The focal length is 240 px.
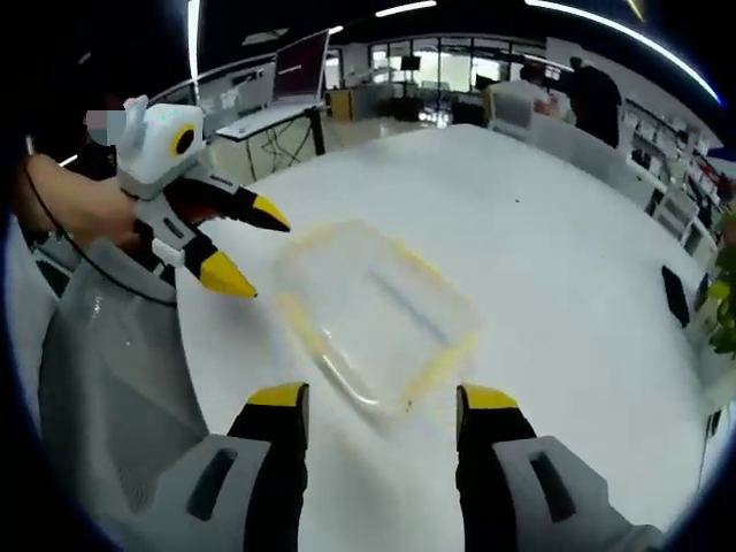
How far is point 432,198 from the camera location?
40.7 cm

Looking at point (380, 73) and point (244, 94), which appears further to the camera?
point (380, 73)

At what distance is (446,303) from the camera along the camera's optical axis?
0.256 metres

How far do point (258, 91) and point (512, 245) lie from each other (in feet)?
18.427

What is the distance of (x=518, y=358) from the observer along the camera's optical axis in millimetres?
205

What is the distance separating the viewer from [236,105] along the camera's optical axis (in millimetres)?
3397

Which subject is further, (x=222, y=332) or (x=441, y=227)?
(x=441, y=227)

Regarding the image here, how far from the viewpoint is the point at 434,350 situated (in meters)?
0.220

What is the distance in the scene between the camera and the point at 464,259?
300mm

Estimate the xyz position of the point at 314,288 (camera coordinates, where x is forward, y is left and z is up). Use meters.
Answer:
(0.279, 0.073, -0.010)

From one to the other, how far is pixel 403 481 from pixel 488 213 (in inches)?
15.49

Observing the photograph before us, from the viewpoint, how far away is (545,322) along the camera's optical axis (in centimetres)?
22.8

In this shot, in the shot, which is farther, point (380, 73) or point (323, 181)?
point (380, 73)

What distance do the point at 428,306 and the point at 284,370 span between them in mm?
161

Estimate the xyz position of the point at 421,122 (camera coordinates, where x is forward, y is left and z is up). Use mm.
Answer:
(3980, -856, 3058)

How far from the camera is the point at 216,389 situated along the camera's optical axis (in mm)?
192

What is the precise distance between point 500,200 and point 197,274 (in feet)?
1.563

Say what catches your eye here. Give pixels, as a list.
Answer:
- monitor (297, 58)
